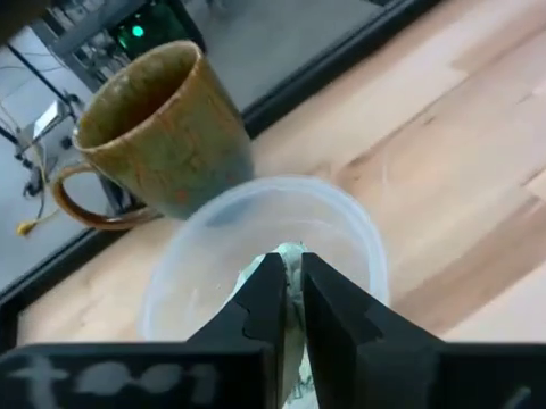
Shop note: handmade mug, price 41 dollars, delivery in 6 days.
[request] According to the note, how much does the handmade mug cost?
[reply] The handmade mug costs 41 dollars.
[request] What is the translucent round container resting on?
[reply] A wooden surface
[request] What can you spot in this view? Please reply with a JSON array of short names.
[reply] ["mug", "translucent plastic container", "crumpled pale material", "black gripper", "wooden surface", "cables", "green light"]
[request] Who's farther from the camera here, the mug at (158, 131) or the spot at pixel (141, 115)?
[reply] The spot at pixel (141, 115) is further away.
[request] Find the distance between the spot at pixel (303, 111) and the mug at (158, 131). Use metres.
[reply] About 0.167 metres.
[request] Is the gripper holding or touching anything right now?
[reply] Yes, it appears to be pinching a crumpled, pale greenish-white piece of soft material.
